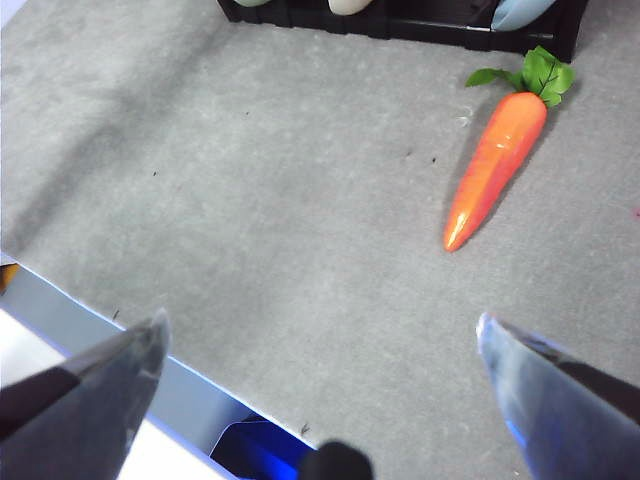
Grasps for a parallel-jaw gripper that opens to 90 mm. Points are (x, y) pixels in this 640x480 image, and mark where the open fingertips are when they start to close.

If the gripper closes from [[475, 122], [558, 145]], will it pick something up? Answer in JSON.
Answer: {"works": true}

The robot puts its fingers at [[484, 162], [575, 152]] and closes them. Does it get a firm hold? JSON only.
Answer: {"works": false, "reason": "finger_hits_object"}

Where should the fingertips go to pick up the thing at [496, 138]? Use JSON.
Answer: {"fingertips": [[456, 170], [521, 191]]}

